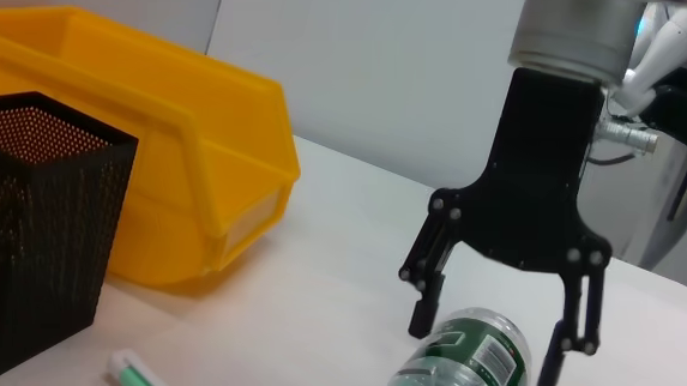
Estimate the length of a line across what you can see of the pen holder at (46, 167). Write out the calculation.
True size ~ 12.8 cm
Edge pixels: (50, 98), (50, 345)
Size in pixels = 345 - 98 = 247 px
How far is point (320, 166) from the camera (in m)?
0.783
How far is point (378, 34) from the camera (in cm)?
83.1
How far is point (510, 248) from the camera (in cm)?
36.4
